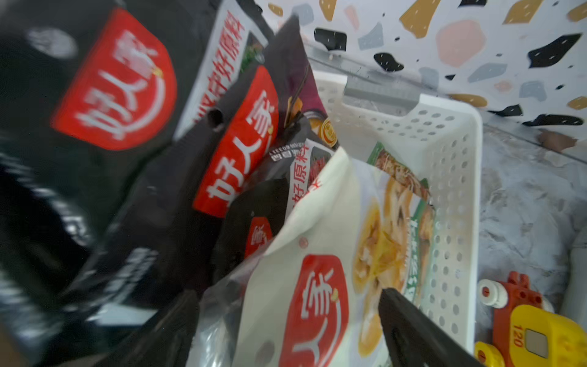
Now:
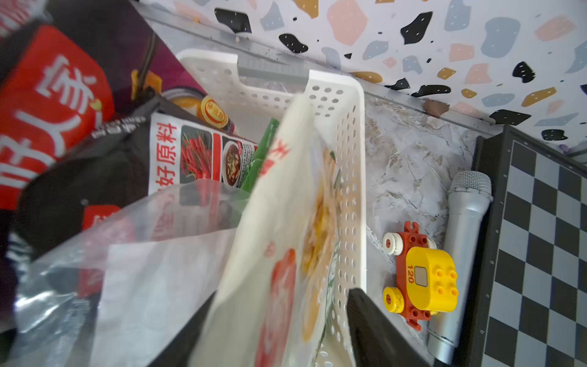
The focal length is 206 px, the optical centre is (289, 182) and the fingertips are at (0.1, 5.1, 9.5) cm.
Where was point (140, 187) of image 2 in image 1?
[283, 203]
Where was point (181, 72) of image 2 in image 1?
[315, 96]
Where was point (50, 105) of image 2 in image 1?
[249, 131]
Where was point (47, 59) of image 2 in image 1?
[257, 94]
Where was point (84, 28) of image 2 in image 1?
[275, 64]
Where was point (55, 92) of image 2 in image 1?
[254, 120]
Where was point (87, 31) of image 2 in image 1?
[277, 68]
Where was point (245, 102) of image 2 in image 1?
[339, 119]
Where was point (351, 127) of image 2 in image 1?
[459, 157]
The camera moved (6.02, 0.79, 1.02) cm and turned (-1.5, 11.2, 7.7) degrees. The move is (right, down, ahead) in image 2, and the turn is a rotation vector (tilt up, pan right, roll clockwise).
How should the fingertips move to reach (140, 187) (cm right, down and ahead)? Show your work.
Same point in image 1: (283, 203)
Lens distortion: small
Corrected for the turn = (283, 203) rotated by (1.5, -11.2, -7.7) degrees = (245, 201)
Parallax in x = 245 − 140 = 105 px
Pixels from centre = 245 − 289 = -44 px
Depth = (focal length × move right − pixels from centre × move ahead) / parallax = (206 × 6.02 − (-44) × 1.02) / 105 = (1240.12 − (-44.88)) / 105 = 1285 / 105 = 12.2 cm
Right of the camera = (x − centre x) × depth / focal length = (140 − 289) × 12.2 / 206 = -8.8 cm
Down from the camera = (y − centre y) × depth / focal length = (187 − 182) × 12.2 / 206 = 0.3 cm
From the fingertips = (right, down, depth) − fingertips = (-8.8, 0.3, 12.2) − (0.1, 5.1, 9.5) = (-8.9, -4.8, 2.7) cm
If I closed now, would that point be between the fingertips? no
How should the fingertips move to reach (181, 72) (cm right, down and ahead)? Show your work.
Same point in image 1: (315, 96)
Lens distortion: small
Corrected for the turn = (315, 96) rotated by (1.5, -11.2, -7.7) degrees = (262, 90)
Parallax in x = 262 − 181 = 81 px
Pixels from centre = 262 − 289 = -27 px
Depth = (focal length × move right − pixels from centre × move ahead) / parallax = (206 × 6.02 − (-27) × 1.02) / 81 = (1240.12 − (-27.54)) / 81 = 1267.66 / 81 = 15.7 cm
Right of the camera ≈ -8.2 cm
Down from the camera ≈ -7.9 cm
From the fingertips = (right, down, depth) − fingertips = (-8.2, -7.9, 15.7) − (0.1, 5.1, 9.5) = (-8.3, -13.0, 6.2) cm
If I closed now, would that point be between the fingertips? no
